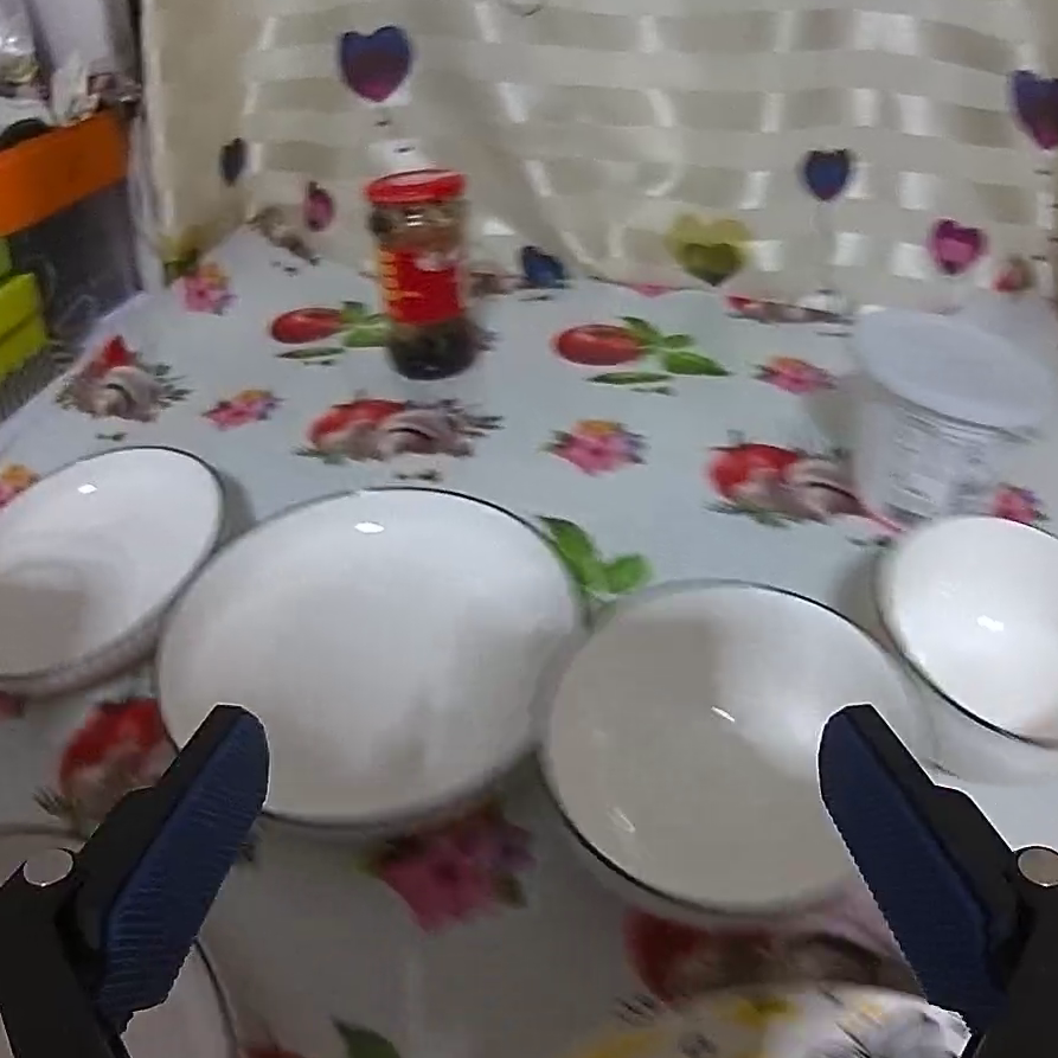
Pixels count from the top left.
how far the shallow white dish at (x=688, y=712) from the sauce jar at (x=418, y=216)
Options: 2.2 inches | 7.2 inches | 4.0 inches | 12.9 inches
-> 12.9 inches
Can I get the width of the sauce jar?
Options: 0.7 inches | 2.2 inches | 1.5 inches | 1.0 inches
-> 2.2 inches
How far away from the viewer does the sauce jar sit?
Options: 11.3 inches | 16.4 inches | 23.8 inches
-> 16.4 inches
